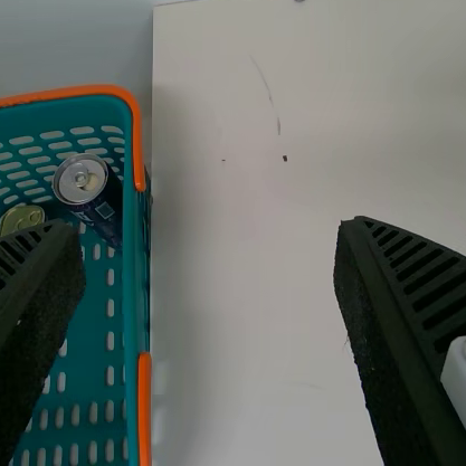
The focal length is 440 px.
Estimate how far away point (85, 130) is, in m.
0.450
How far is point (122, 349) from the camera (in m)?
0.490
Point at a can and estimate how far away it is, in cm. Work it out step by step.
Position in the image: (85, 186)
Edge pixels: (79, 218), (117, 178)
Size in the image = sqrt((117 - 79)**2 + (218 - 178)**2) = 55 px
Actual size ~ 5.5 cm
Distance from the camera = focal length * actual size / size in the image = 440 * 5.5 / 55 = 44.0 cm
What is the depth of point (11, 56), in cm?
55.7
